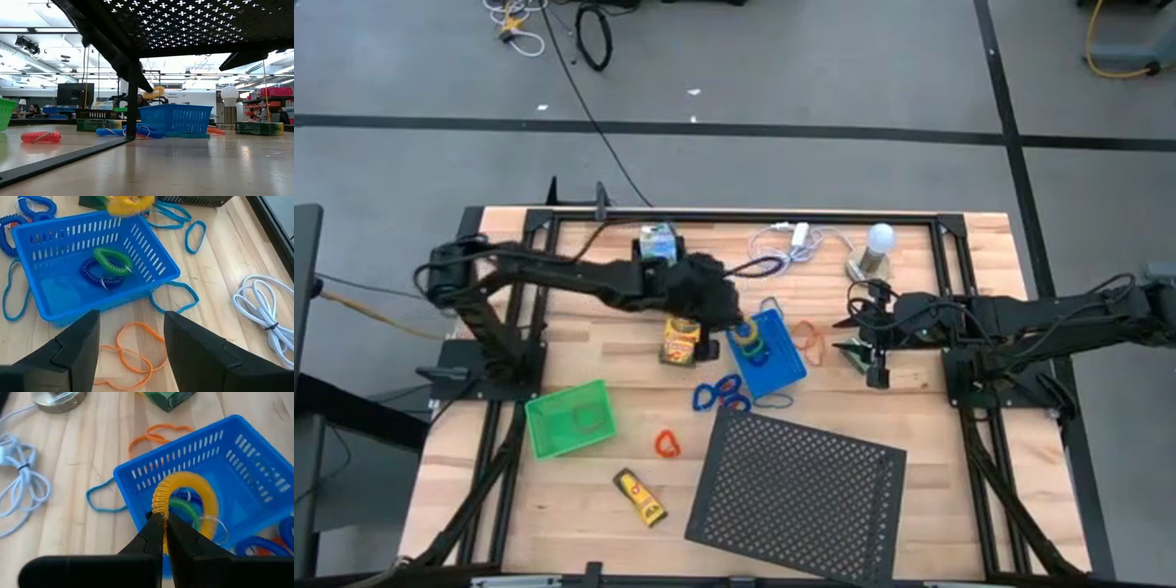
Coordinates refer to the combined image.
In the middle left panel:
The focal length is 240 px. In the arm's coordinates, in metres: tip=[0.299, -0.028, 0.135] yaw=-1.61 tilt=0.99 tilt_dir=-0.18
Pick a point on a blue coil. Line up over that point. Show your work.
Blue coil: at (91, 277)
Going straight down, the gripper lands at: (93, 384)
Offset right in the picture ≈ -0.011 m
Offset up in the picture ≈ 0.117 m
Picture right, in the arm's axes = (cos(yaw), sin(yaw)) = (cos(-1.61), sin(-1.61)) = (-0.039, -0.999)
Picture up, in the arm's axes = (-sin(yaw), cos(yaw)) = (0.999, -0.039)
Move = offset right × picture right + offset up × picture up = -0.011 × (-0.039, -0.999) + 0.117 × (0.999, -0.039) = (0.117, 0.006) m
New position = tip + move = (0.299, -0.028) + (0.117, 0.006) = (0.416, -0.022) m
Distance to move = √(0.117² + 0.006²) = 0.117 m
Lined up before the move (within 0.02 m)? 0.117 ≥ 0.02, so no
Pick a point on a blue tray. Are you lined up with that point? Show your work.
Blue tray: at (65, 288)
Going straight down, the gripper lands at: (93, 384)
Offset right in the picture ≈ -0.038 m
Offset up in the picture ≈ 0.104 m
Picture right, in the arm's axes = (cos(yaw), sin(yaw)) = (cos(-1.61), sin(-1.61)) = (-0.039, -0.999)
Picture up, in the arm's axes = (-sin(yaw), cos(yaw)) = (0.999, -0.039)
Move = offset right × picture right + offset up × picture up = -0.038 × (-0.039, -0.999) + 0.104 × (0.999, -0.039) = (0.105, 0.034) m
New position = tip + move = (0.299, -0.028) + (0.105, 0.034) = (0.404, 0.006) m
Distance to move = √(0.105² + 0.034²) = 0.110 m
Lined up (within 0.02 m)? 0.110 ≥ 0.02, so no
